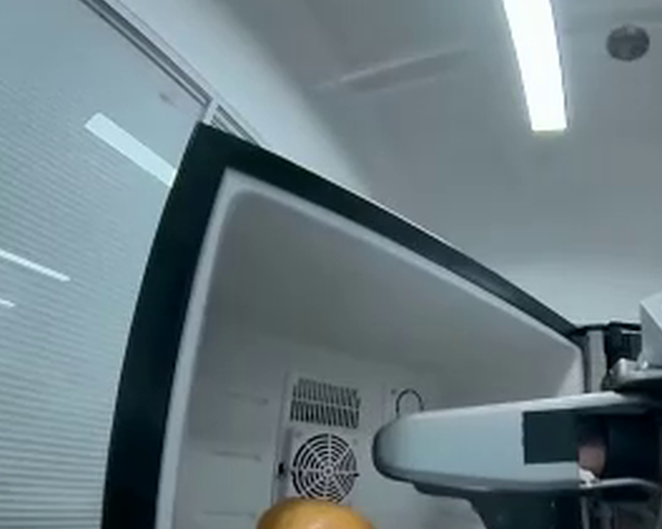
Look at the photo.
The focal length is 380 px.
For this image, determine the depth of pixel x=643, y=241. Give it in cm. 222.0 centimeters.
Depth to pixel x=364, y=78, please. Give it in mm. 2605 millimeters.
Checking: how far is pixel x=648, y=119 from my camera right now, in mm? 2255 millimeters.
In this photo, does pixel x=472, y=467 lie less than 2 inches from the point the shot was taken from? No.
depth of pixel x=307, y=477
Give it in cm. 34.3 centimeters.
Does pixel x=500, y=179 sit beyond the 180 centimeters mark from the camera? Yes.
